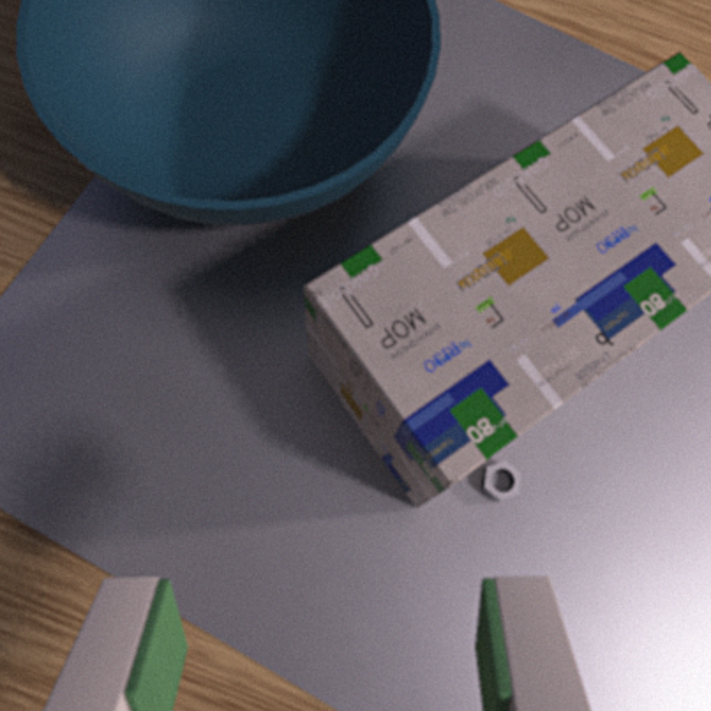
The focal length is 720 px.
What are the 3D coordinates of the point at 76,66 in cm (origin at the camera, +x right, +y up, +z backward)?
(-10.8, 11.2, -27.5)

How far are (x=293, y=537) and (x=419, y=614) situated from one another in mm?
52

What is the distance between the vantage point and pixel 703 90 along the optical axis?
236mm

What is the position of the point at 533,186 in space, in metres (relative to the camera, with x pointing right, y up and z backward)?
(0.056, 0.053, -0.223)

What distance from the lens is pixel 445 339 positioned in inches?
8.16

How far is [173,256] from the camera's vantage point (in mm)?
289

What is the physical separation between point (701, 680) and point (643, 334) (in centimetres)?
13.2

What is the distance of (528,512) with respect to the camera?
0.266 metres

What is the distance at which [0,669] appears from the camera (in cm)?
24.5

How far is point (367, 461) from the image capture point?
26.9cm

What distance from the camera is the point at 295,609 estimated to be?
25.3cm

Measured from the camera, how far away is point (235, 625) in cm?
25.1
